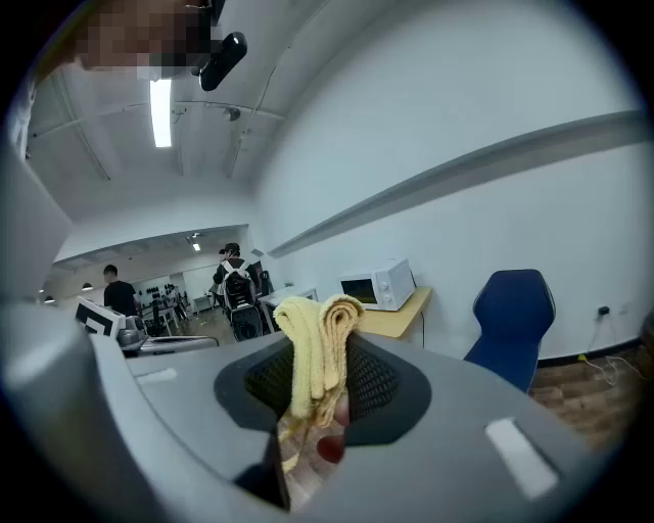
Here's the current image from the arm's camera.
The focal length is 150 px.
Between the spot at pixel (259, 188) and the cloth near (315, 341), how far is it? I need it in centimetres. Round it. Don't use digits.
Answer:
Three hundred seventeen centimetres.
I'd like the distance from the camera to the spot at pixel (215, 325). I need it in centimetres. Round it. Don't use digits.
Answer:
Three hundred fifty-two centimetres.
Can you see whether the cloth near (315, 341) or the spot at pixel (402, 145) is farther from the camera?
Answer:
The spot at pixel (402, 145).
Camera-to-microwave near (378, 284) range? I need it in centimetres. Round it. Don't use digits.
Answer:
Eighty-nine centimetres.
Straight-line distance, the microwave near (378, 284) to the spot at pixel (195, 170)? I need it in centimetres. Round it. Don't use digits.
Answer:
Three hundred seventy-two centimetres.
